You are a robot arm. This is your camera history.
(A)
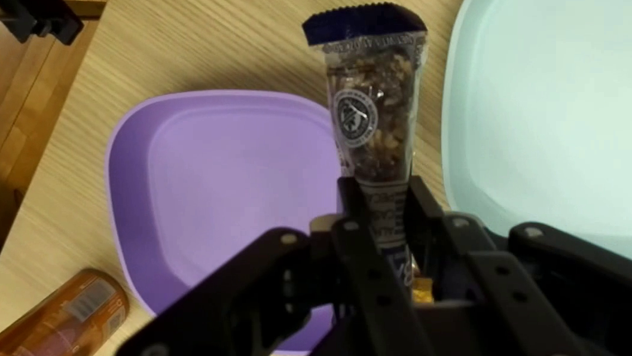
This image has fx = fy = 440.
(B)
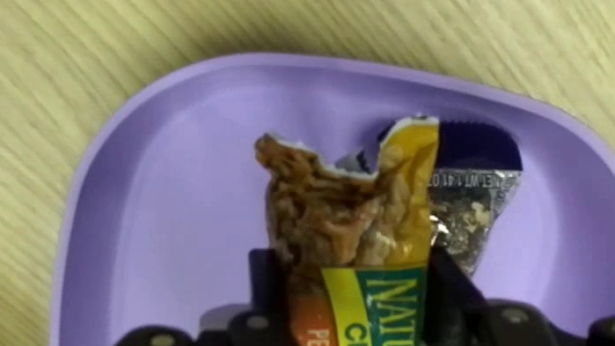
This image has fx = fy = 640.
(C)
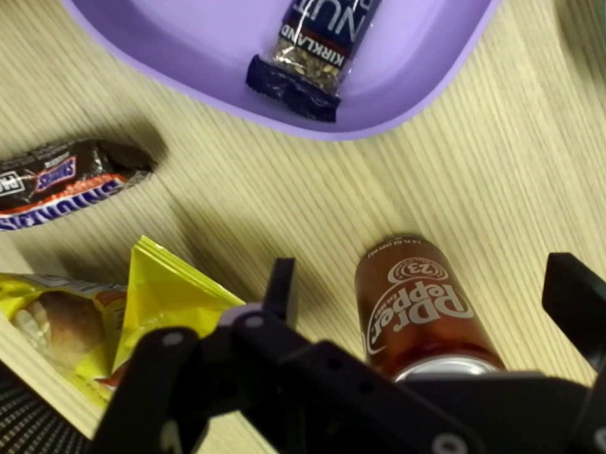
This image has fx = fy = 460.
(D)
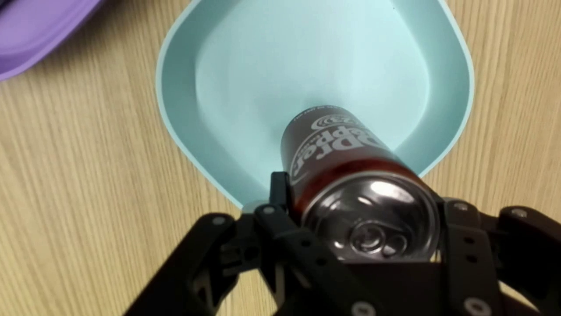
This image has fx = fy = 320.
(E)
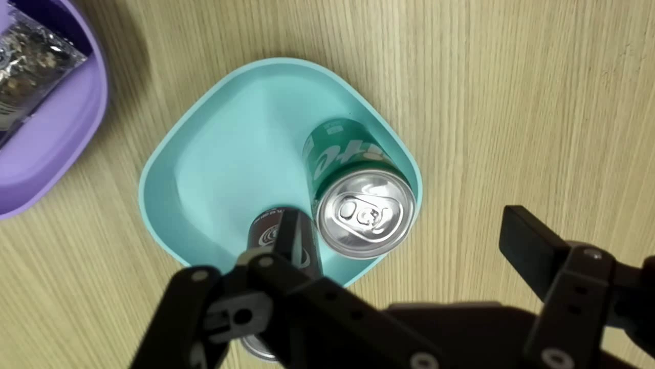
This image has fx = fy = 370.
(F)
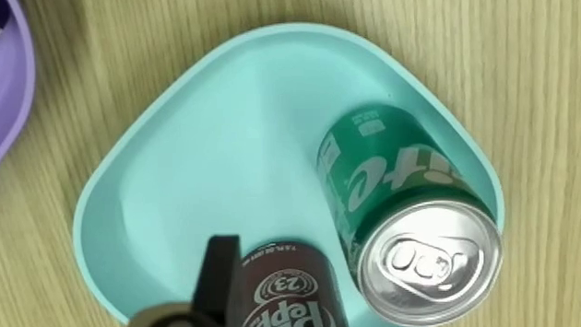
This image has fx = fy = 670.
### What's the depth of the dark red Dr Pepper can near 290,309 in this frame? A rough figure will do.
About 30 centimetres.

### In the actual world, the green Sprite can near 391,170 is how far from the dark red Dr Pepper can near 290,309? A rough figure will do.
About 8 centimetres.

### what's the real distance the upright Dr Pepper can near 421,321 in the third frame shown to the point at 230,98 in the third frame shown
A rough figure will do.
About 13 centimetres.

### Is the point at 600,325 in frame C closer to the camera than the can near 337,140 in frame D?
Yes.

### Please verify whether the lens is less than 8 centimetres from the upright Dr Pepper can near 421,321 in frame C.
No.

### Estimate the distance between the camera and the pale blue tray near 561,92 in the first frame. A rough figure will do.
About 24 centimetres.

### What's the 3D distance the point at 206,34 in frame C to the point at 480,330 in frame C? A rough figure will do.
About 18 centimetres.

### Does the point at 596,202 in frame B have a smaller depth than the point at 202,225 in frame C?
Yes.

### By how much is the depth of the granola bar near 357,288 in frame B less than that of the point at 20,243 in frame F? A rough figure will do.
19 centimetres.

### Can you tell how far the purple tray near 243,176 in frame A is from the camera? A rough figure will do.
About 30 centimetres.

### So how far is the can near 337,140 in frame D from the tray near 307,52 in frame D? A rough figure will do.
About 10 centimetres.

